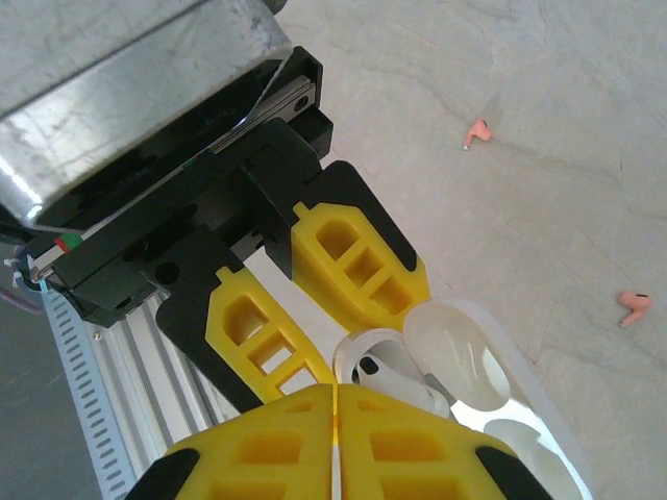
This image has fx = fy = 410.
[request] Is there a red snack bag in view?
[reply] No
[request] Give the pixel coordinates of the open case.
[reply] (450, 349)
